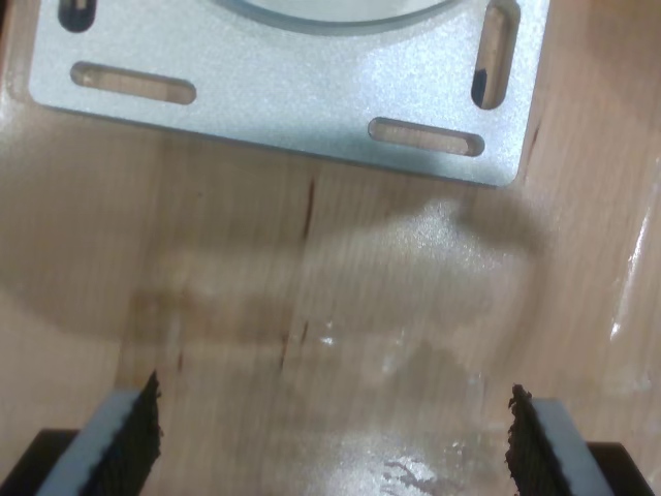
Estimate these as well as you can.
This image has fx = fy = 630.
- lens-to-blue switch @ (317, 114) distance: not in this picture
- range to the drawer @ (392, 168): not in this picture
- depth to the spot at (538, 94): 17 centimeters
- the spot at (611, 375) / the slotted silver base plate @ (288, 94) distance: 12 centimeters
